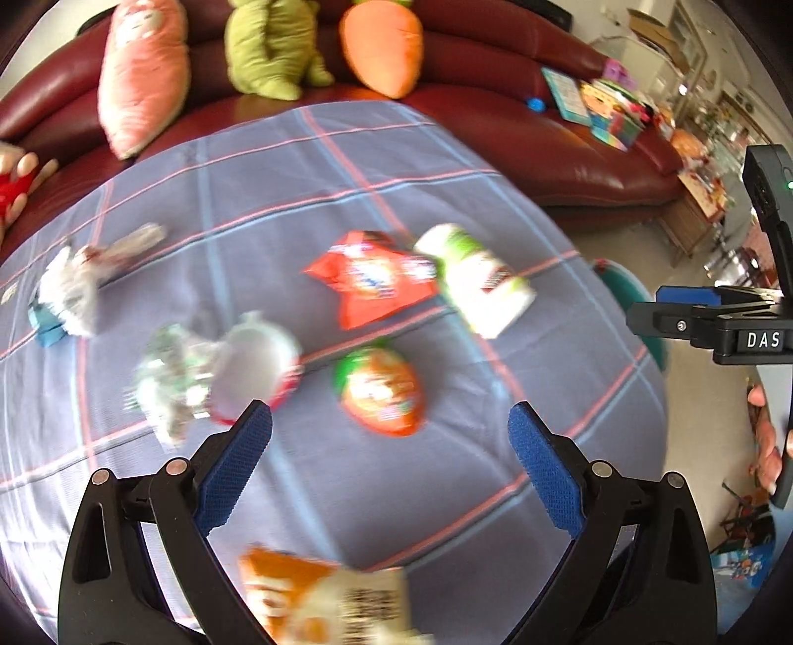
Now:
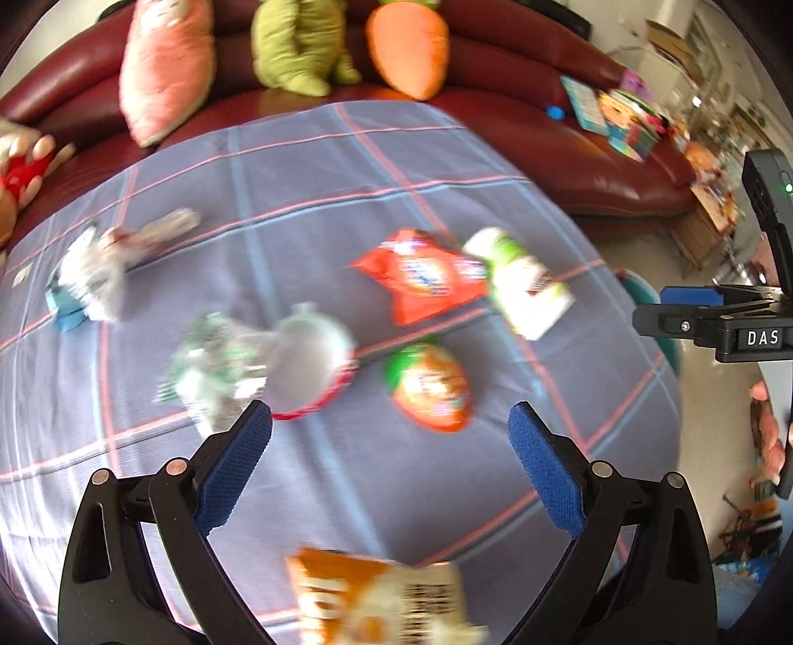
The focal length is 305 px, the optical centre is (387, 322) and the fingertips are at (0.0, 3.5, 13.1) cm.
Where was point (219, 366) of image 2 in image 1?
[174, 376]
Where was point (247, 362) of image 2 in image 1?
[195, 371]
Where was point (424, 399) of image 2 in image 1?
[371, 403]
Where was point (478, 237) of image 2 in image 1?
[430, 235]
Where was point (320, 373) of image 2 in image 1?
[268, 380]
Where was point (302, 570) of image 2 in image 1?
[251, 569]
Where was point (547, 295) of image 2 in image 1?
[503, 291]
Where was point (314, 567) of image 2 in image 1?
[263, 567]
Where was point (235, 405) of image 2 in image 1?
[187, 412]
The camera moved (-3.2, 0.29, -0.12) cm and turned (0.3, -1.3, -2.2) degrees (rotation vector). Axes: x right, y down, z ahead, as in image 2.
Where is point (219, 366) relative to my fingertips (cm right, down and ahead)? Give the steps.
In image 1: (174, 376)
Lens distortion: too large to triangulate
Depth ~ 14.5 cm
Right of the camera ~ -9.0 cm
Down from the camera ~ 2.4 cm
From the fingertips = (right, down, depth) - fingertips = (-9.0, 2.4, 14.5) - (0.0, 3.5, 13.1) = (-9.0, -1.1, 1.4) cm
Between the fingers? no
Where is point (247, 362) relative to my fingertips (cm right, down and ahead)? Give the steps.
In image 1: (195, 371)
Lens distortion: too large to triangulate
Depth ~ 14.9 cm
Right of the camera ~ -7.5 cm
Down from the camera ~ 2.1 cm
From the fingertips = (right, down, depth) - fingertips = (-7.5, 2.1, 14.9) - (0.0, 3.5, 13.1) = (-7.5, -1.4, 1.8) cm
Between the fingers? no
